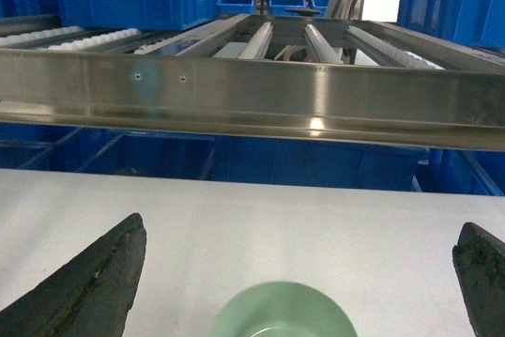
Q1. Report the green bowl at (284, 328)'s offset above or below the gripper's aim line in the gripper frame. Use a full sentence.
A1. The up/down offset of the green bowl at (284, 328) from the tool axis, in gripper coordinates, is 0.261 metres down.

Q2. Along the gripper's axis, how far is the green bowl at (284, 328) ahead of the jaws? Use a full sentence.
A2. In the pointing direction, the distance still to close between the jaws and the green bowl at (284, 328) is 0.145 metres.

